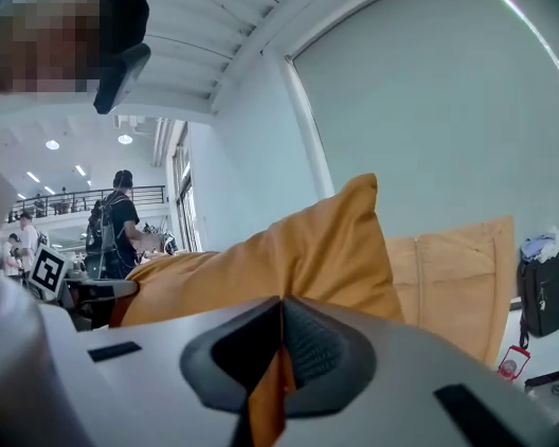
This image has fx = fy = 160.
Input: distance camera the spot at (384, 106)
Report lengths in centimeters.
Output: 66.3
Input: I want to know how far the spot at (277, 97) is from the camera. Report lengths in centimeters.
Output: 99.0
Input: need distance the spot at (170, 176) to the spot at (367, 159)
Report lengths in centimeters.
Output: 698.2
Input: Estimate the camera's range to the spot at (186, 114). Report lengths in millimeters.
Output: 1548
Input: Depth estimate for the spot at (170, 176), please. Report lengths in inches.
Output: 219.8
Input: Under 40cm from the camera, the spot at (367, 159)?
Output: No
